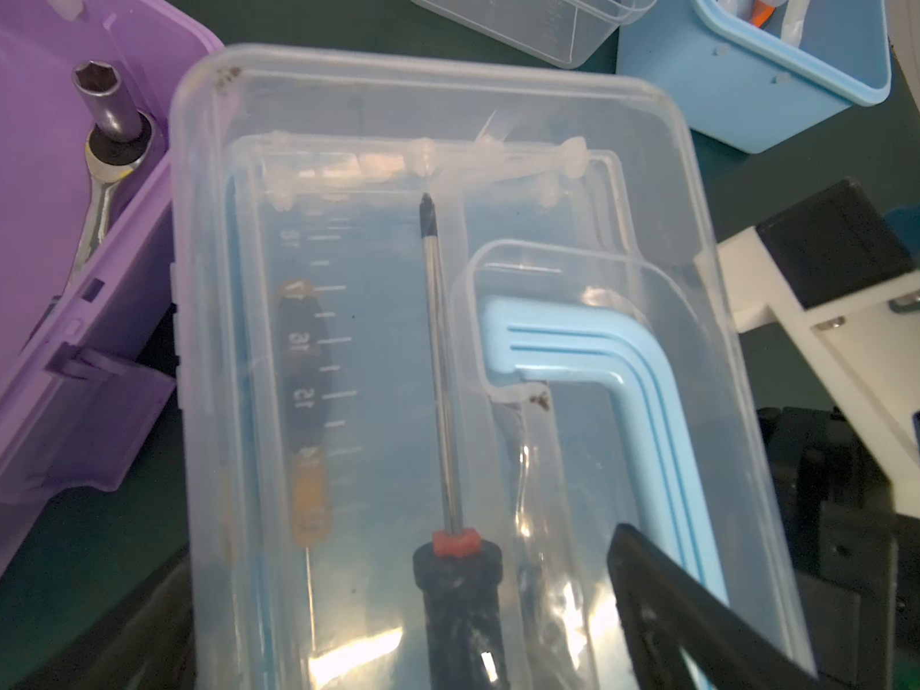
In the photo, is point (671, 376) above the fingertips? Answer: Yes.
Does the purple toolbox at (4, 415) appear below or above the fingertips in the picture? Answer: In the picture, the purple toolbox at (4, 415) is above the fingertips.
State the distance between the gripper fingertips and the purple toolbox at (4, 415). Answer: 0.119 m, roughly.
